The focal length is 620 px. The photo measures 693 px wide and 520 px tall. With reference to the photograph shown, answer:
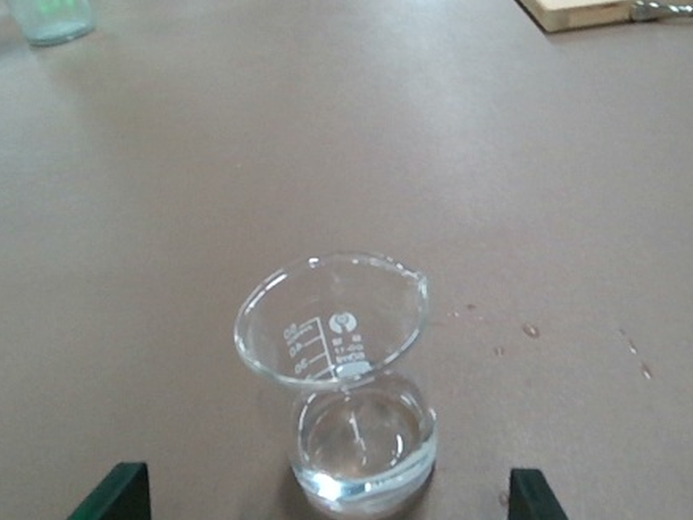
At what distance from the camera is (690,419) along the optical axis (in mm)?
175

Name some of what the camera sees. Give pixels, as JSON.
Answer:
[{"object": "beaker", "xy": [340, 386]}]

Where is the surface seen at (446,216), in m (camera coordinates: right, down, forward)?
(0.045, -0.020, 0.276)

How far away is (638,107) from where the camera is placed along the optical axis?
32.9 cm

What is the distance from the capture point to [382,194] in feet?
0.98

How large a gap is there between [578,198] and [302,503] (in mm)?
179

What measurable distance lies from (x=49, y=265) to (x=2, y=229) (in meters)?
0.06

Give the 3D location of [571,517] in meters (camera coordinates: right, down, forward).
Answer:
(0.060, 0.068, 0.159)

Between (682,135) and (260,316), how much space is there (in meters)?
0.23

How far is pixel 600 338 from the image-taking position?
0.20 metres

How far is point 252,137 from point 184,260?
12.0 centimetres

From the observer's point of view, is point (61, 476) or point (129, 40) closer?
point (61, 476)

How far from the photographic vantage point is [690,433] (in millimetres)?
172

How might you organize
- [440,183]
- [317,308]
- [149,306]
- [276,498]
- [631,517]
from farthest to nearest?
[440,183] > [149,306] > [317,308] > [276,498] > [631,517]

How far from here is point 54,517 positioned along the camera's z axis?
186 millimetres

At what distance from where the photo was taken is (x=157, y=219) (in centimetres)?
31.4

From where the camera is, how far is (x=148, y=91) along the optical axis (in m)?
0.47

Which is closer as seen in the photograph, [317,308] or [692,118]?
[317,308]
